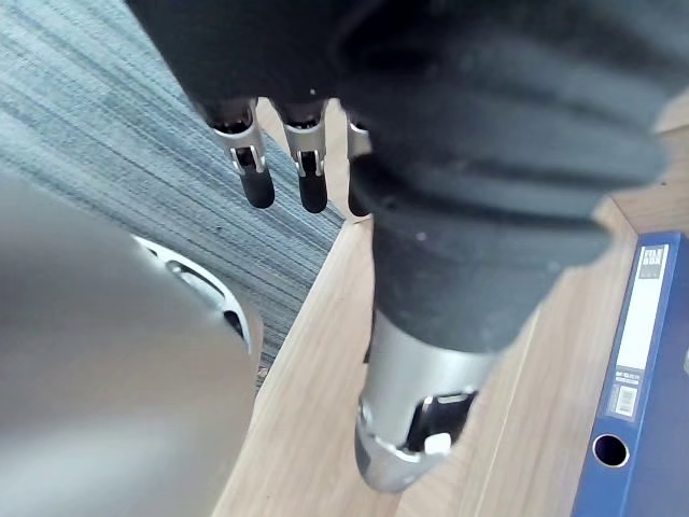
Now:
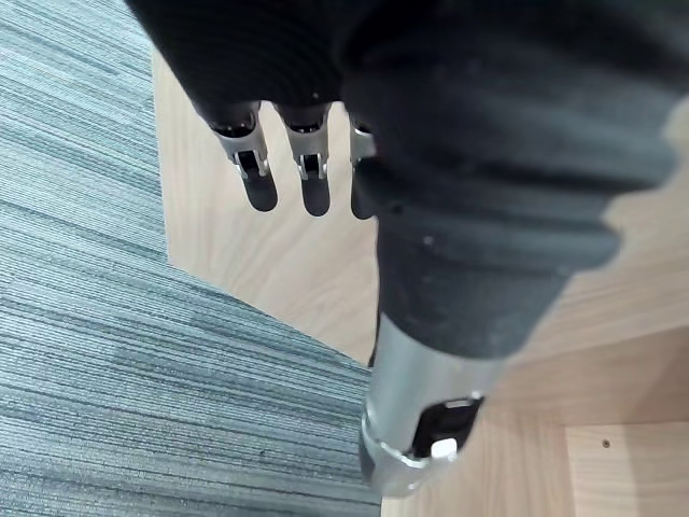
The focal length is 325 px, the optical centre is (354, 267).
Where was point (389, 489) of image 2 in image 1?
on the gripper
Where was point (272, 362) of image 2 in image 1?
hidden
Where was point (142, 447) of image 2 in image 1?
[119, 182]
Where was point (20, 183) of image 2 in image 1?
out of view
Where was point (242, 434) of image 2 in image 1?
[205, 208]
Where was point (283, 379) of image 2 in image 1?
hidden
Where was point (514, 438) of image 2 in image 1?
hidden
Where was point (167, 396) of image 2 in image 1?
[146, 152]
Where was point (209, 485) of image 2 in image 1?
[170, 232]
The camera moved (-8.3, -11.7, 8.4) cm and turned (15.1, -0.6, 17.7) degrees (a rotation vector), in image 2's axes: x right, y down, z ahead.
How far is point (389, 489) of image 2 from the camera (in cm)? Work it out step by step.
Same point in image 1: it moves with the camera, so can't triangulate
Depth by eye: about 7.6 cm
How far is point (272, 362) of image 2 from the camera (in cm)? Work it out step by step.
Same point in image 1: hidden, so can't triangulate
Depth by eye: about 53.4 cm
